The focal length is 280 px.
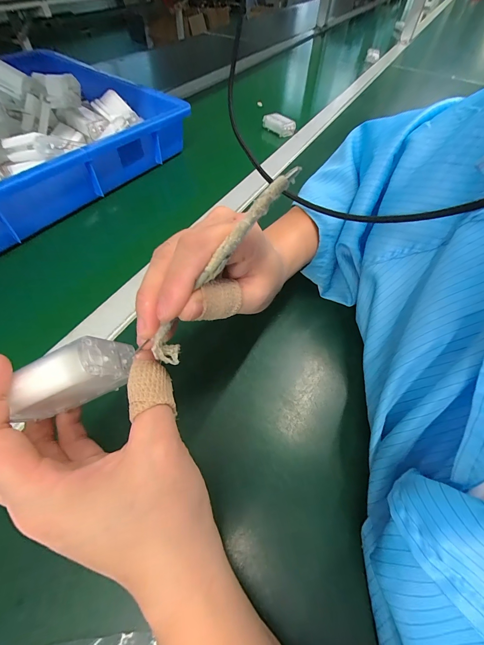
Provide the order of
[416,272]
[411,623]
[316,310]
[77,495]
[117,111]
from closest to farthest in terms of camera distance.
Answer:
[77,495] < [411,623] < [416,272] < [316,310] < [117,111]

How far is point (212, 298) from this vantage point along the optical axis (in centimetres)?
15.0

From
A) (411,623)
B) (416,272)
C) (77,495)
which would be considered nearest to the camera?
(77,495)

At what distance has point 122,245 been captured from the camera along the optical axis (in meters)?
0.447

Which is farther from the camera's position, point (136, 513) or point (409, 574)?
point (409, 574)

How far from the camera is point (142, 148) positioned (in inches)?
16.06

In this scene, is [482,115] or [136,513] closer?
[136,513]

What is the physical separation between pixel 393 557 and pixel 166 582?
0.425ft

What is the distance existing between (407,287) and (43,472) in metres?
0.253

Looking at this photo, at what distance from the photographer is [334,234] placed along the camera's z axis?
0.265 m

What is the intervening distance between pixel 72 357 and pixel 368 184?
0.860ft

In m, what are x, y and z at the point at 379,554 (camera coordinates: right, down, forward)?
(0.082, 0.139, 0.167)

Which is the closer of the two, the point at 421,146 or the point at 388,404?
the point at 388,404

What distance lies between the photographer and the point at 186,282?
0.437ft

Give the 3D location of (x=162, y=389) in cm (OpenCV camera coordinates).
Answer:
(-4.1, 3.5, 14.5)

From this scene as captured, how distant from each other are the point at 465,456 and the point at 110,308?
0.299 meters

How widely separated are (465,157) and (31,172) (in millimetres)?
400

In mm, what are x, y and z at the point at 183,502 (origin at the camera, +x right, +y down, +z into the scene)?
(-26, 80, 124)

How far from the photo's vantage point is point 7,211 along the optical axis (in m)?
0.301

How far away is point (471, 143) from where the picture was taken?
189 mm

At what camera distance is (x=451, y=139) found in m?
0.200

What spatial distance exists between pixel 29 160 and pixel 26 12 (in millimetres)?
2223

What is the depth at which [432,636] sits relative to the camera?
13.0cm
